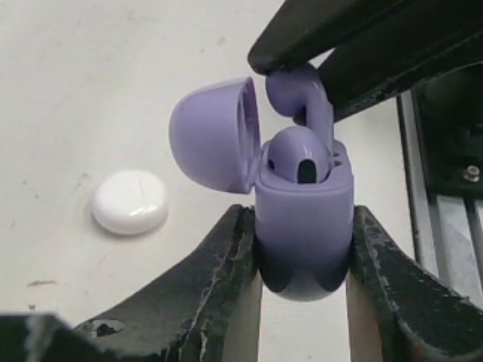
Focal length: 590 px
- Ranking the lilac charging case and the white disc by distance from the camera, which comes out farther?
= white disc
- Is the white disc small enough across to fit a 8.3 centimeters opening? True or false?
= true
